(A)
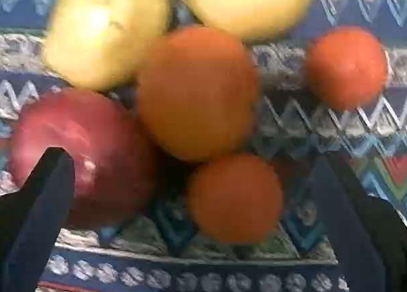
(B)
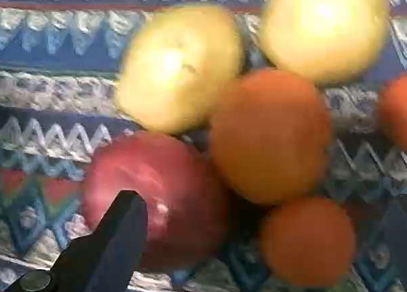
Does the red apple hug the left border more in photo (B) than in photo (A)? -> no
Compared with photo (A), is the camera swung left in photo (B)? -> yes
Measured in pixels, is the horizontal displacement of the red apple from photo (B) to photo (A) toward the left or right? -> left
